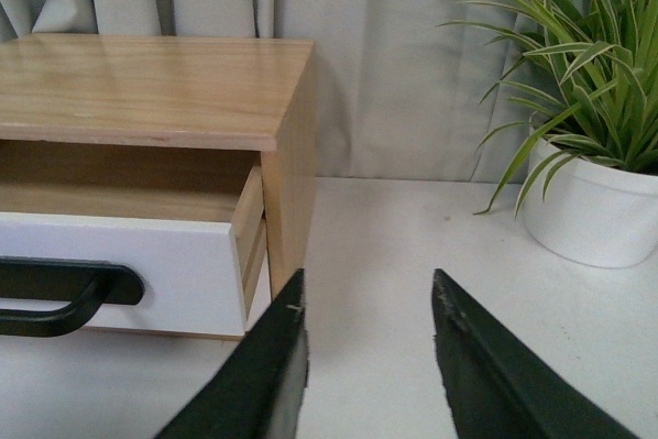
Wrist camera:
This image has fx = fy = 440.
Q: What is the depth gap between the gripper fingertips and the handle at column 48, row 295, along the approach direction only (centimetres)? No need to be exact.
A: ~10 cm
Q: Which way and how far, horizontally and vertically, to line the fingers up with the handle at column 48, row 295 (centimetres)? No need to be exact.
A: left: 16 cm, down: 11 cm
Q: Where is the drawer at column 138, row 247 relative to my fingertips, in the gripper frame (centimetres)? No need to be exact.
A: left: 10 cm, down: 7 cm, forward: 10 cm
